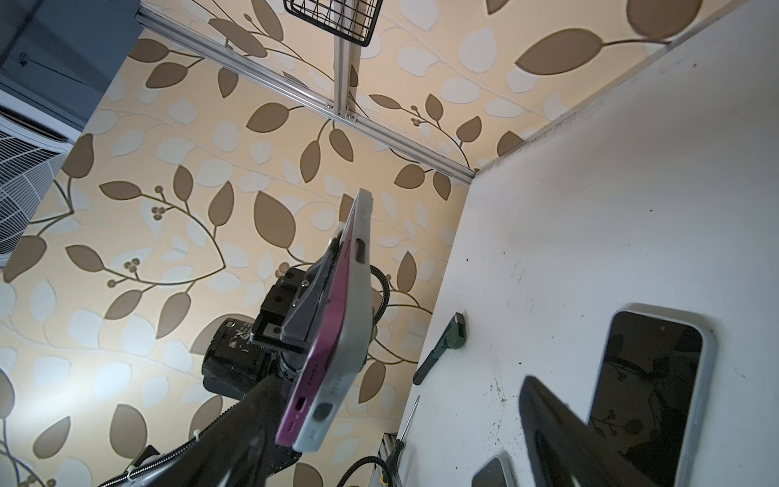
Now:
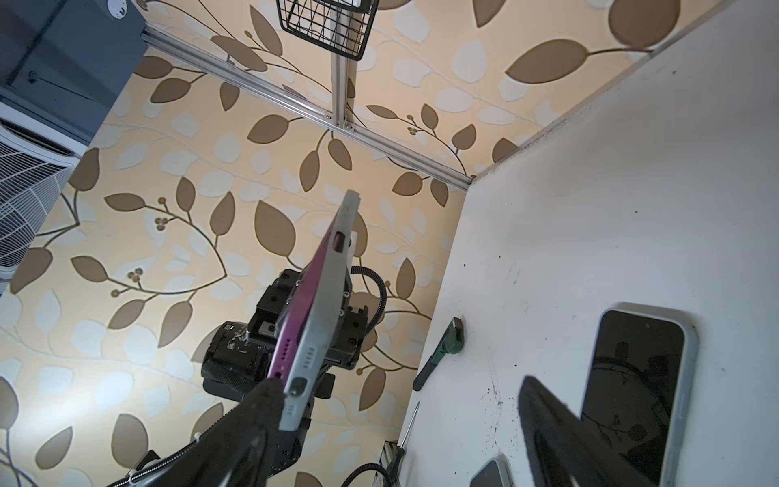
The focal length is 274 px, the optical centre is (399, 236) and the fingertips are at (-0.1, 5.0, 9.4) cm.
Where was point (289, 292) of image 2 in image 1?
[294, 293]
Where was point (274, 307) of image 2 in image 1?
[280, 308]
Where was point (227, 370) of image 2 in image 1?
[228, 369]
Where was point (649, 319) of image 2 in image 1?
[664, 321]
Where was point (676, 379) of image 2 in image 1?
[693, 384]
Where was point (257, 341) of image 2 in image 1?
[261, 343]
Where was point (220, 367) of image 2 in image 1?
[222, 366]
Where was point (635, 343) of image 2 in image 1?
[650, 345]
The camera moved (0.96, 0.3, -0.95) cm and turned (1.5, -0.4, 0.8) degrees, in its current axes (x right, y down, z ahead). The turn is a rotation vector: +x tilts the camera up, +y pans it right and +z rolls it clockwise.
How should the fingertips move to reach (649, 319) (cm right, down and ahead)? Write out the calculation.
In image 1: (664, 321)
Lens distortion: small
Without the rotation = (664, 321) rotated by (-1.5, 0.4, -0.8) degrees = (671, 326)
Parallax in x = 671 - 649 = 22 px
Pixels from centre = 671 - 399 = 272 px
Depth = (focal length * move right - pixels from centre * move ahead) / parallax = (274 * 0.96 - 272 * (-0.95)) / 22 = (263.04 - (-258.4)) / 22 = 521.44 / 22 = 23.7 cm
Right of the camera ~ 21.7 cm
Down from the camera ~ 6.7 cm
From the fingertips = (right, down, depth) - fingertips = (21.7, 6.7, 23.7) - (-0.1, 5.0, 9.4) = (21.8, 1.7, 14.3) cm
Between the fingers? no
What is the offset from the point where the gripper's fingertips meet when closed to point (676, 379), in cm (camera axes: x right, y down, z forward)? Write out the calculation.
In image 1: (693, 384)
Lens distortion: small
Without the rotation = (693, 384) rotated by (-1.5, 0.4, -0.8) degrees = (704, 390)
Parallax in x = 704 - 676 = 28 px
Pixels from centre = 704 - 399 = 305 px
Depth = (focal length * move right - pixels from centre * move ahead) / parallax = (274 * 0.96 - 305 * (-0.95)) / 28 = (263.04 - (-289.75)) / 28 = 552.79 / 28 = 19.7 cm
Right of the camera ~ 20.0 cm
Down from the camera ~ 9.7 cm
From the fingertips = (right, down, depth) - fingertips = (20.0, 9.7, 19.7) - (-0.1, 5.0, 9.4) = (20.1, 4.7, 10.3) cm
Between the fingers? no
